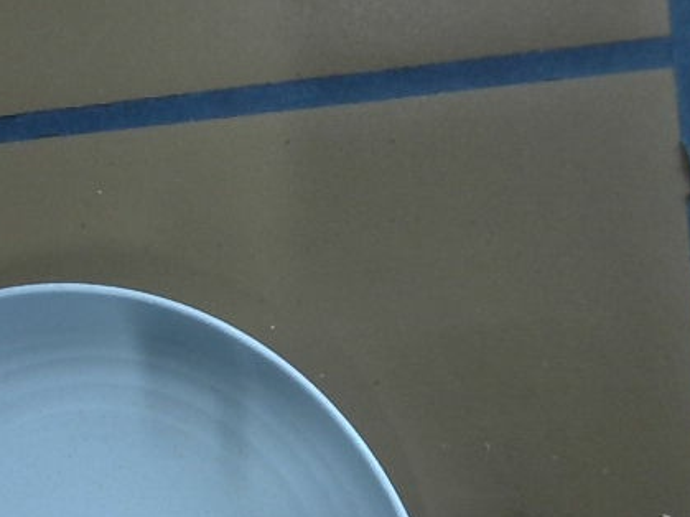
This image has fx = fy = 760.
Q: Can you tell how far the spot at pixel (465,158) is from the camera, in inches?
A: 9.7 in
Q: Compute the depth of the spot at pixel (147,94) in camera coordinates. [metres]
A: 0.262 m
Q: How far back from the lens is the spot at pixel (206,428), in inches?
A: 9.6 in
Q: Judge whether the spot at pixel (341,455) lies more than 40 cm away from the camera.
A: no
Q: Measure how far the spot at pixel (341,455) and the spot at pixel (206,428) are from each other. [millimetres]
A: 47 mm
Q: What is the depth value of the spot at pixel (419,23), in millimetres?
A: 254 mm
